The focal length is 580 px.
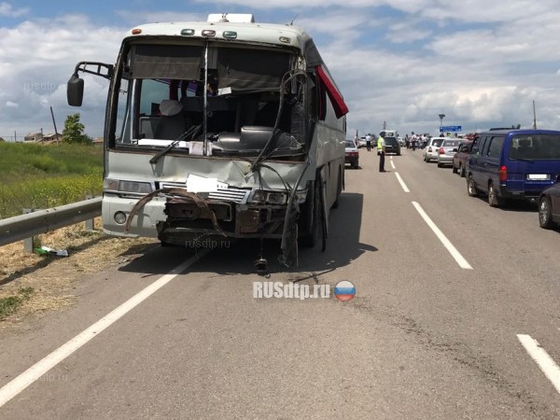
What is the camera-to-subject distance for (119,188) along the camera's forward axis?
25.0 feet

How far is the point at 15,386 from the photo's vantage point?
4.14 m

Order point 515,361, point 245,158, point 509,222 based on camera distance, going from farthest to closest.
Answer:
point 509,222 > point 245,158 > point 515,361

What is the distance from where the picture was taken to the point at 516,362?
4701mm

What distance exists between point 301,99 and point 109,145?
2.59 m

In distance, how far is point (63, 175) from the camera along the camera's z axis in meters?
31.5

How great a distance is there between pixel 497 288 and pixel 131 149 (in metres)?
4.93

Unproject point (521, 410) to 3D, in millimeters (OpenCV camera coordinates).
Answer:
(1579, 1311, 3844)

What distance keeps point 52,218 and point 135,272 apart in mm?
1840

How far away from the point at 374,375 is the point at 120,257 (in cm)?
541

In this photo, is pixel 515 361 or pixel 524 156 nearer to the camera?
pixel 515 361

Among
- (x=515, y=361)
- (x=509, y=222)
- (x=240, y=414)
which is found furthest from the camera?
(x=509, y=222)

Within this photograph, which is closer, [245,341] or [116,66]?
[245,341]

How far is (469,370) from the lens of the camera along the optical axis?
14.9ft

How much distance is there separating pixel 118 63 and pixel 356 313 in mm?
4506

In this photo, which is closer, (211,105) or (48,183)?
(211,105)

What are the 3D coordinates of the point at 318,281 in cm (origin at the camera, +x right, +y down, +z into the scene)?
(49, 90, 737)

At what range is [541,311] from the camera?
620cm

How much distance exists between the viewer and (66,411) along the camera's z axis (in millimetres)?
3768

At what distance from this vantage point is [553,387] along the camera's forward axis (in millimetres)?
4202

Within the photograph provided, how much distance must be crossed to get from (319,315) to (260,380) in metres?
1.78

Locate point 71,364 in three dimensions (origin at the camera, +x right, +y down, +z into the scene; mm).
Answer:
(-1633, 1209, 4556)

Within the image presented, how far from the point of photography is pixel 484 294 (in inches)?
270
